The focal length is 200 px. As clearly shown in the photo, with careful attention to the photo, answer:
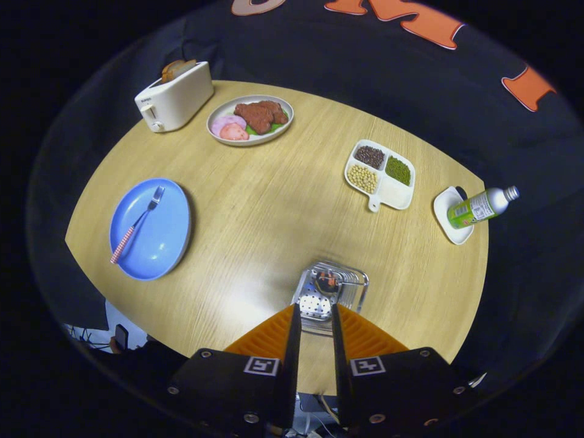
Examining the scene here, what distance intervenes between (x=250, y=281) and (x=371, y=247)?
0.216 m

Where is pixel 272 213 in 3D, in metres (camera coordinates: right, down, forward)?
(-0.033, -0.011, 0.341)

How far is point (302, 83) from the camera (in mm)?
506

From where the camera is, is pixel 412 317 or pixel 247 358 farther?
pixel 412 317

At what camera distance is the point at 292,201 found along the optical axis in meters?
0.352

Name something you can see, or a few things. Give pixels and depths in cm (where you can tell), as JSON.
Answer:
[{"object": "blue plate", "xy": [166, 243], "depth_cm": 30.4}, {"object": "wire cutlery holder", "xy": [330, 296]}, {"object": "fork", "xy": [131, 229]}]

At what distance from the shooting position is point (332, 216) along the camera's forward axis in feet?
1.131

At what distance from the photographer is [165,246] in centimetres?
30.2

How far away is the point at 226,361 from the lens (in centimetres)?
6.3

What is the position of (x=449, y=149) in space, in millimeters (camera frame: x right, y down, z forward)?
(519, -282, 480)

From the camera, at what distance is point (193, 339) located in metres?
0.252

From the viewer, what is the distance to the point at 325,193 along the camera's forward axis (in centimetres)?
36.2

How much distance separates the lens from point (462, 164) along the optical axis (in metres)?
0.497

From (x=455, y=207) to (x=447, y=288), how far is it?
0.659 ft

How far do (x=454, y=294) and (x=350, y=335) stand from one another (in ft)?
1.262

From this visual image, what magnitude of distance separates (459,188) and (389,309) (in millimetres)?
401

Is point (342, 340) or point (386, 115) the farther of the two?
point (386, 115)

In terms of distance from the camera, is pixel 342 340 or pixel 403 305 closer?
pixel 342 340
